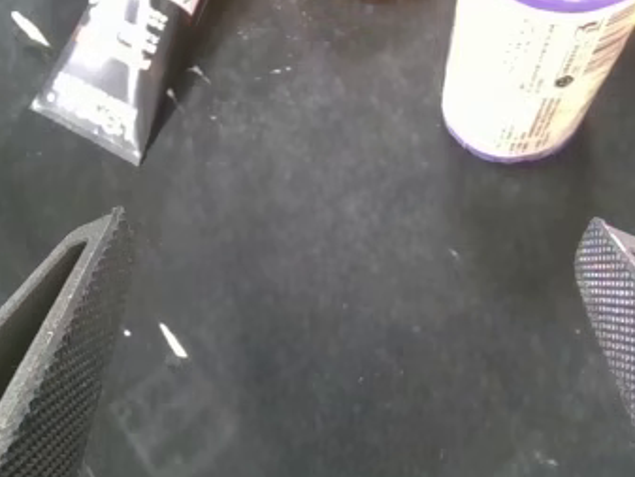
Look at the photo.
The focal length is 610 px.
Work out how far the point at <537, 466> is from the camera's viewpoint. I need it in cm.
About 24.4 centimetres
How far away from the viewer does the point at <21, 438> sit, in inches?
About 3.2 inches
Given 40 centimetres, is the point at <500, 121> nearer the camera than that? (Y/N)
Y
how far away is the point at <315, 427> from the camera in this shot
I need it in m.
About 0.262 metres
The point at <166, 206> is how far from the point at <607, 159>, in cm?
About 21.0 centimetres
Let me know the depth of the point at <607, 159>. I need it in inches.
About 11.1 inches
